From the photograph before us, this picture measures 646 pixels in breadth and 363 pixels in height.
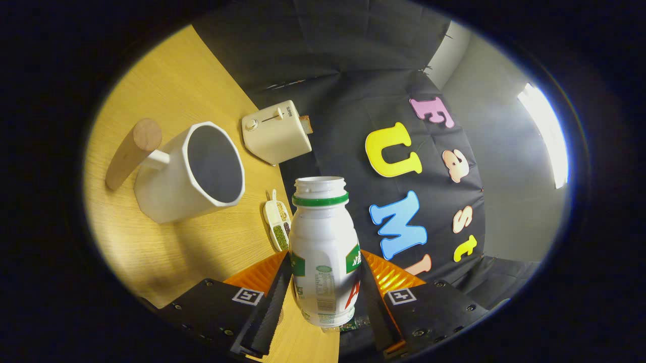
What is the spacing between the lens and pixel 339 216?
4.33 inches

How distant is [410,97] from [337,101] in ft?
1.833

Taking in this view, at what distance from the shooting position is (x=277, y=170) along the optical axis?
0.640 metres

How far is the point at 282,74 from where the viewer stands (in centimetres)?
89.8

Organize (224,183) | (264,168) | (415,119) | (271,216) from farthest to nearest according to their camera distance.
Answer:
(415,119)
(264,168)
(271,216)
(224,183)

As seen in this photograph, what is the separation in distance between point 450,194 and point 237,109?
3.877 ft

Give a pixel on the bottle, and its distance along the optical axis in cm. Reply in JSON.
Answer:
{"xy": [323, 252], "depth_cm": 10.1}

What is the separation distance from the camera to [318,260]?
4.01 inches

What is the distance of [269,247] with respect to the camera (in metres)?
0.335

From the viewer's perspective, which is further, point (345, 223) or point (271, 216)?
point (271, 216)

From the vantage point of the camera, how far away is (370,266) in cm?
10.9

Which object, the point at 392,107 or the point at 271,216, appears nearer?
the point at 271,216

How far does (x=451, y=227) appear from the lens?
0.781 meters

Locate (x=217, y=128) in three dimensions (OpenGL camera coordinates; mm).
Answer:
(-103, 64, -121)

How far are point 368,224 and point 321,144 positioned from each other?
0.536 meters

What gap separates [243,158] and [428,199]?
2.970ft

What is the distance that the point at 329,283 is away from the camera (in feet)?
0.332

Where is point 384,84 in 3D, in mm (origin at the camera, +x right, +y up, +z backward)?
(436, 905, -970)
